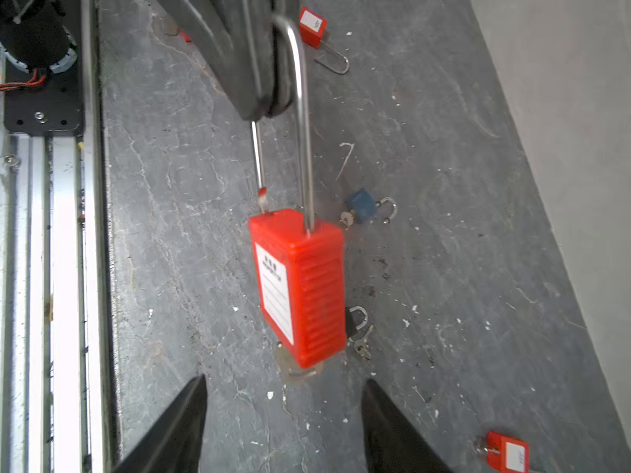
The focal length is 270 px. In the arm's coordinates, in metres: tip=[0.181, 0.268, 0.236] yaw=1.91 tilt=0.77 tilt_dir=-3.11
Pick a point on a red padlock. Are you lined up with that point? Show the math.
Red padlock: at (303, 288)
Where the gripper would land if lowered straight down: (224, 338)
Gap right in the picture ≈ 0.001 m
Gap up in the picture ≈ 0.032 m
Picture right, in the arm's axes = (cos(yaw), sin(yaw)) = (cos(1.91), sin(1.91)) = (-0.333, 0.943)
Picture up, in the arm's axes = (-sin(yaw), cos(yaw)) = (-0.943, -0.333)
Move = gap right * picture right + gap up * picture up = 0.001 * (-0.333, 0.943) + 0.032 * (-0.943, -0.333) = (-0.031, -0.010) m
New position = tip + move = (0.181, 0.268) + (-0.031, -0.010) = (0.150, 0.258) m
Distance to move = sqrt((-0.031)^2 + (-0.010)^2) = 0.033 m
Lined up (within 0.02 m)? 0.033 >= 0.02, so no
